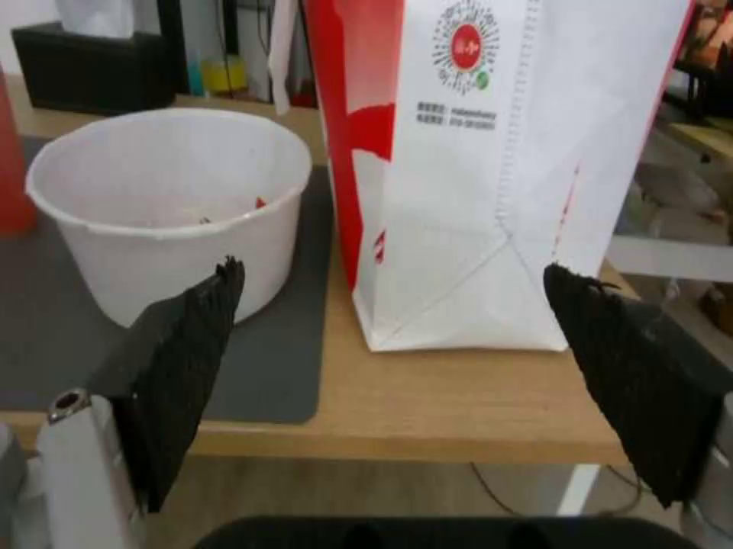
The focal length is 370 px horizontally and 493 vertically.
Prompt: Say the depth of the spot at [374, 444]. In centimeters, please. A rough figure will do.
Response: 28 cm

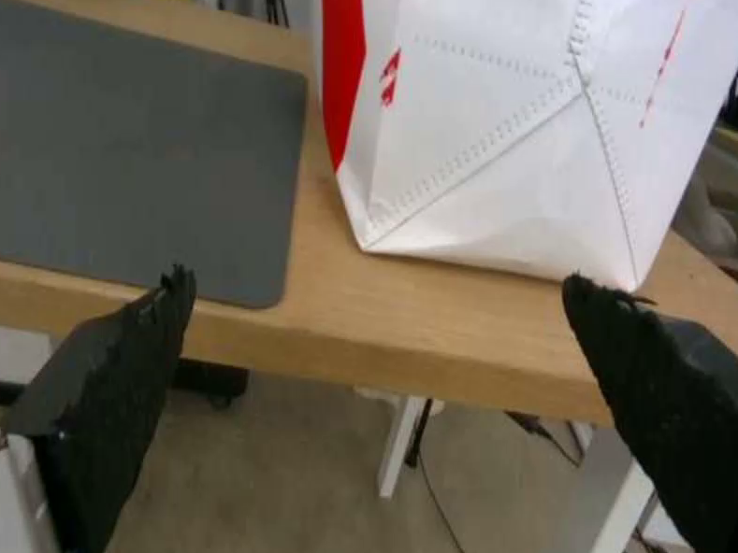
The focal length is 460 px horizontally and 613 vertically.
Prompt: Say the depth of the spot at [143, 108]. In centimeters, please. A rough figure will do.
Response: 34 cm

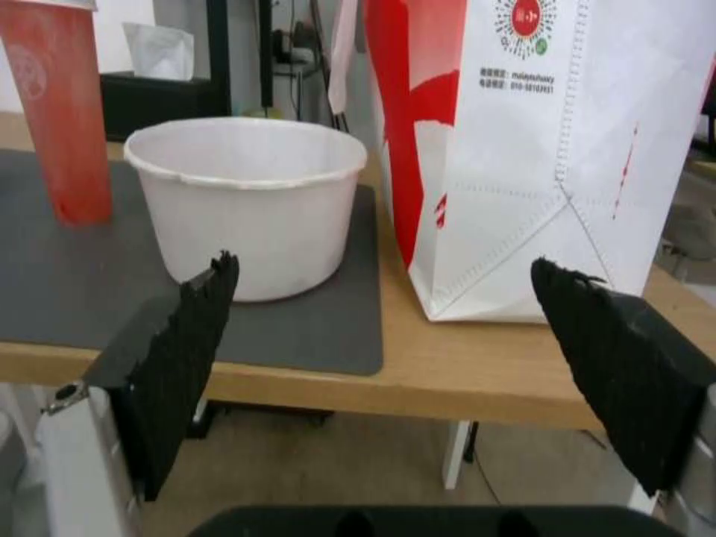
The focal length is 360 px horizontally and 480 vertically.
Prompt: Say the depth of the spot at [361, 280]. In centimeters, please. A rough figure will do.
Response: 38 cm

